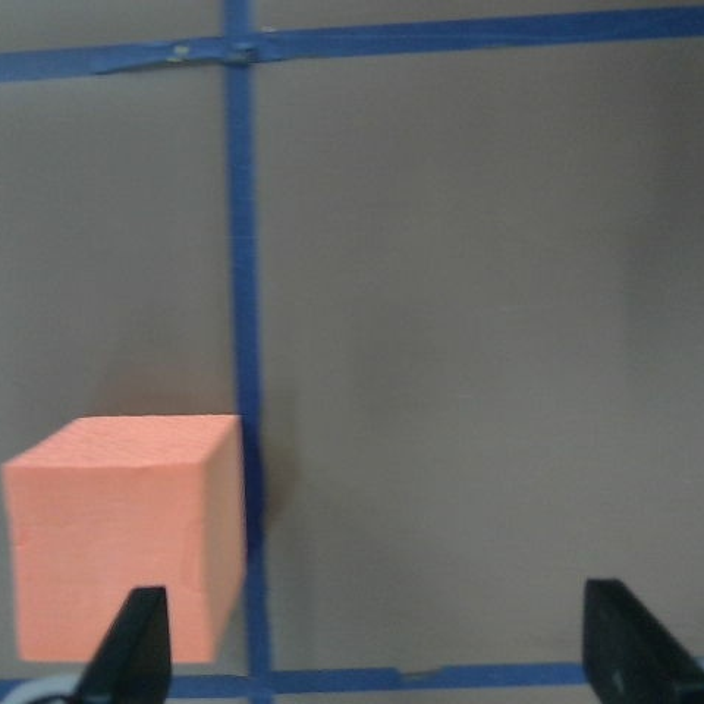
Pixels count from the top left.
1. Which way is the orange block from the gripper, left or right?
From the hand's current position, the orange block is to the left.
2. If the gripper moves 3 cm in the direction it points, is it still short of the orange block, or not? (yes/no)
Yes
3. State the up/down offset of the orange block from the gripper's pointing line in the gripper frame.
Viewed through the wrist-mounted camera, the orange block is displaced vertically from the gripper's boresight by 0.2 cm up.
